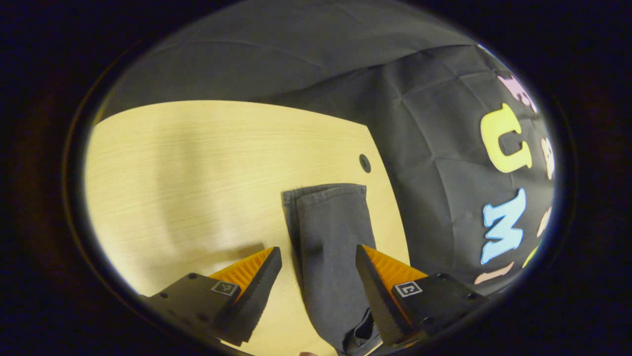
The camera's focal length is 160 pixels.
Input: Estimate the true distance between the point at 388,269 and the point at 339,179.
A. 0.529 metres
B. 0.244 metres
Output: B
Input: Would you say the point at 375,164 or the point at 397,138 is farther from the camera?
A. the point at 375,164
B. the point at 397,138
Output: B
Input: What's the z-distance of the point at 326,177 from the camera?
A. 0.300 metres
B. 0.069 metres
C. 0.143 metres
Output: A
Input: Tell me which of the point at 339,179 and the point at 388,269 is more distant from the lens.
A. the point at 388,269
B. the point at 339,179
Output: B
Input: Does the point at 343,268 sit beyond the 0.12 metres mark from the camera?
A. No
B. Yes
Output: B
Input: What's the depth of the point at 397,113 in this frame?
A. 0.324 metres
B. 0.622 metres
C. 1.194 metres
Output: B
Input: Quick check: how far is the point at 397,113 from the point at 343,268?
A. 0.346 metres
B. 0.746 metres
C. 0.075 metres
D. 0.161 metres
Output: B
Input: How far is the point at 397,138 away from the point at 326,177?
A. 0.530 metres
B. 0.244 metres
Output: A
